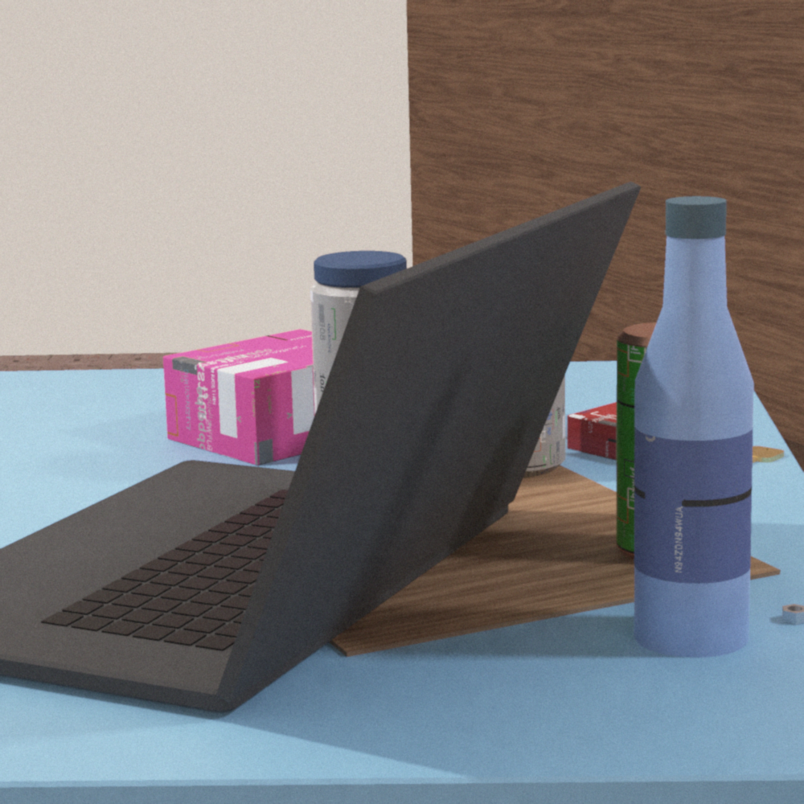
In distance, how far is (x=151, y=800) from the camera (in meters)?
0.878

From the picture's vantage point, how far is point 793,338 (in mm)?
4631

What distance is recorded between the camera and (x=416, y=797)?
87.3cm

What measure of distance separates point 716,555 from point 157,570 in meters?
0.322

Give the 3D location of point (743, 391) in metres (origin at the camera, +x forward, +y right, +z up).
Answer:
(0.982, 0.171, 0.005)

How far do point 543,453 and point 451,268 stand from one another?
16.22 inches

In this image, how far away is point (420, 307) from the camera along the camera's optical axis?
914mm

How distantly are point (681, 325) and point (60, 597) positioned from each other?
0.370 m

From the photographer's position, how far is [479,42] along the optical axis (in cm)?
574.7

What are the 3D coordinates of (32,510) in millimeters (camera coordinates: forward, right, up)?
(1288, -242, -72)

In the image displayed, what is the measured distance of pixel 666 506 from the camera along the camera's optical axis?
991 millimetres

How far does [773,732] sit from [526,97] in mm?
4758

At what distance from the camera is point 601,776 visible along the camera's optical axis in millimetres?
870

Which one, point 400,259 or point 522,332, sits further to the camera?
point 400,259

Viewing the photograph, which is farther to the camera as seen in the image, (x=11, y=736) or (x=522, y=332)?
(x=522, y=332)

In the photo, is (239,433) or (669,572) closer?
(669,572)

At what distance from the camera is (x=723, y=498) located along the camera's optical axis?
38.87 inches
